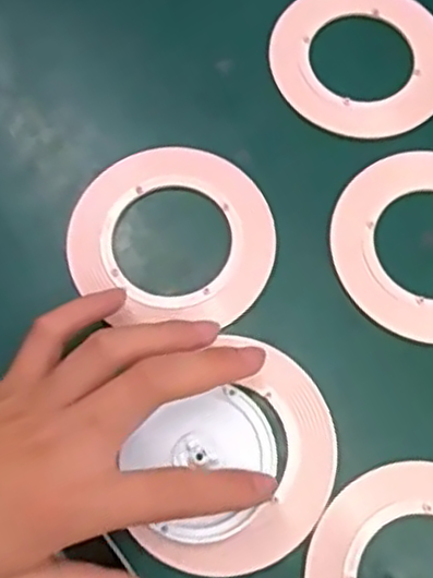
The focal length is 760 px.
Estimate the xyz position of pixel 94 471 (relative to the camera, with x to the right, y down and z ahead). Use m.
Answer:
(-0.047, 0.069, 0.300)

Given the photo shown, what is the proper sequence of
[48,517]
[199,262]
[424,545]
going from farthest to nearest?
1. [199,262]
2. [424,545]
3. [48,517]

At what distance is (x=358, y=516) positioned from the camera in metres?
0.344

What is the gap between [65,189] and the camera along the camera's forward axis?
39.4 centimetres

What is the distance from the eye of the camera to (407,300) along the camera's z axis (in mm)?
374

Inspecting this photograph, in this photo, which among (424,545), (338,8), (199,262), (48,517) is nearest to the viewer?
(48,517)

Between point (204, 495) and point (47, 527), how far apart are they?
0.061m

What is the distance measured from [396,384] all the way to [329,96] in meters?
0.162

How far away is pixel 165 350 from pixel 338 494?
0.340ft

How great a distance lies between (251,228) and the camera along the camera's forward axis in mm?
386

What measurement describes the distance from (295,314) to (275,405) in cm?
4.5

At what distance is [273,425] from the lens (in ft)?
1.167

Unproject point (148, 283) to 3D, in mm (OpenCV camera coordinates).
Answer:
(-34, -3, 378)

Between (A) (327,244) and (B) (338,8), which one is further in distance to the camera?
(B) (338,8)

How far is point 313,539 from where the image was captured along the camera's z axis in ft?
1.116

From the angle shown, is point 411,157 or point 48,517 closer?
point 48,517

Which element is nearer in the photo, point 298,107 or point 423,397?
point 423,397

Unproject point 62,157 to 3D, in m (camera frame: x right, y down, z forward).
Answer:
(-0.082, -0.070, 0.402)

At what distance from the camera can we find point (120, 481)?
0.301 metres

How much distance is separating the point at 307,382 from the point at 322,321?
1.24 inches

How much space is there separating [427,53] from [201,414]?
237 mm

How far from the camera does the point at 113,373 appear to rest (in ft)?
1.039

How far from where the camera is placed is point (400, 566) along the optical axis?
338mm
